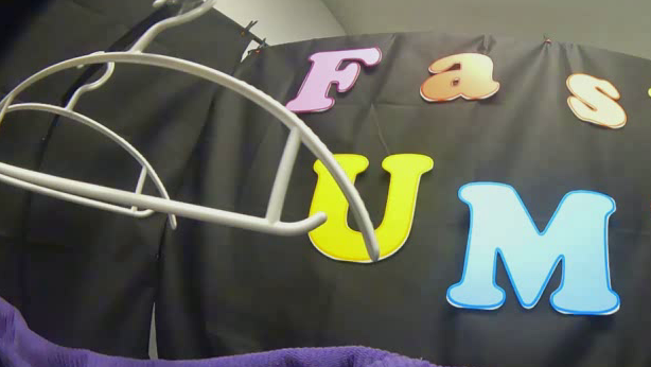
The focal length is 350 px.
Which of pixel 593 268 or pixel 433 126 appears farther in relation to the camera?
pixel 433 126

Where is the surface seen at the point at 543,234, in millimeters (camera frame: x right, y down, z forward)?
(424, 107, 562)

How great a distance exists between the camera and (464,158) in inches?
29.00

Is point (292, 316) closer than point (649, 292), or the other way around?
point (649, 292)

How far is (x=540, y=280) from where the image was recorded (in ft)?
1.701

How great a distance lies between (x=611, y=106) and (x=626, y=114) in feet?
0.158

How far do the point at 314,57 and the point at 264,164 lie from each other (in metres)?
0.493

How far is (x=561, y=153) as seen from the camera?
2.115 feet

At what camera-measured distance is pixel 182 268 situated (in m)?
0.909

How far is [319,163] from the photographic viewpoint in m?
0.898

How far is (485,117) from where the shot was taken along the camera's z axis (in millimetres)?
780

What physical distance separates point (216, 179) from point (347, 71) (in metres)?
0.534

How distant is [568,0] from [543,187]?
2092mm

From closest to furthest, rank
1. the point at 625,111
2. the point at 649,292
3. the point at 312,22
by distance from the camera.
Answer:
the point at 649,292 < the point at 625,111 < the point at 312,22

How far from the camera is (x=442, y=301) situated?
0.589 m

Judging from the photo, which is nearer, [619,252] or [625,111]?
[619,252]

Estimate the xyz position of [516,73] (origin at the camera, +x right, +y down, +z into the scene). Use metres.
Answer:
(0.506, -0.386, 0.829)

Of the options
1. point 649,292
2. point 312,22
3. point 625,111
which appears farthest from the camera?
point 312,22

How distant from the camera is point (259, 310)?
0.748 metres

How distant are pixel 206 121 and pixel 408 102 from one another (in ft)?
2.315

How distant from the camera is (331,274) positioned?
71.7 centimetres

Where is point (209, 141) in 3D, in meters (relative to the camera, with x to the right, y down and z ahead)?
(-0.396, -0.166, 1.091)

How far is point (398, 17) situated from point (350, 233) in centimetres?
241.0
